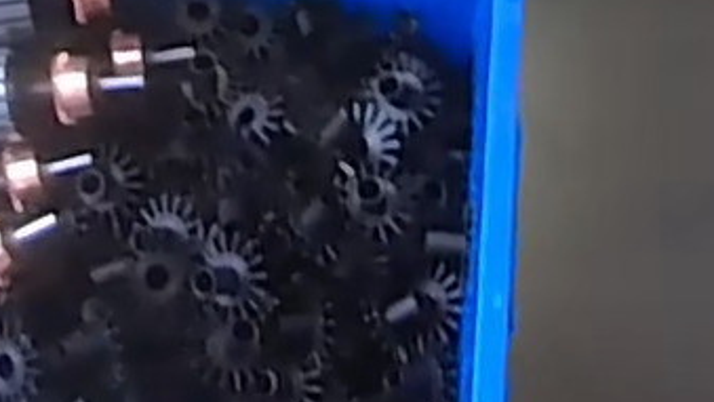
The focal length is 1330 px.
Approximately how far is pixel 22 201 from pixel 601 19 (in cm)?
88.2

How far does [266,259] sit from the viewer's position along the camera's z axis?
71.7cm

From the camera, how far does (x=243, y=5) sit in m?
0.814

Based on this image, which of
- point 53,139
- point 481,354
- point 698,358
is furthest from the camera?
point 698,358

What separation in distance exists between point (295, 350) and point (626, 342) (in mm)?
803

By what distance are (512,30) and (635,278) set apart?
2.582 ft

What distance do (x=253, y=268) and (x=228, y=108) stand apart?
11.2cm

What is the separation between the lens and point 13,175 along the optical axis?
74.5 centimetres

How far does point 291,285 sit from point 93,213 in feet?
0.418

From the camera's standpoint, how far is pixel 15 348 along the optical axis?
26.88 inches

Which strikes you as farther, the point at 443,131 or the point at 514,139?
the point at 443,131

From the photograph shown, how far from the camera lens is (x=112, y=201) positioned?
2.510 ft

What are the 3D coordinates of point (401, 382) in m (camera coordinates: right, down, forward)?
(0.024, 0.100, 0.739)

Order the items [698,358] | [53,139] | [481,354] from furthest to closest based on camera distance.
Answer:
1. [698,358]
2. [53,139]
3. [481,354]

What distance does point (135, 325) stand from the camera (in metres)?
0.708

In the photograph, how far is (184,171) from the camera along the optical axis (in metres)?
0.772

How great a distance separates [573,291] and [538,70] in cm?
24.9

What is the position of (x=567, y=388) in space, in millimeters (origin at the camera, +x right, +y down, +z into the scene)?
(231, 206, 1472)

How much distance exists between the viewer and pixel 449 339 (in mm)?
750

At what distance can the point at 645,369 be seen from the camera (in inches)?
56.68

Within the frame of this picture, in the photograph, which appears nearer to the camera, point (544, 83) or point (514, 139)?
point (514, 139)

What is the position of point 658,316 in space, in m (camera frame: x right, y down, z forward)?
(0.322, 0.124, 1.444)

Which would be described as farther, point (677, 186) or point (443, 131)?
point (677, 186)
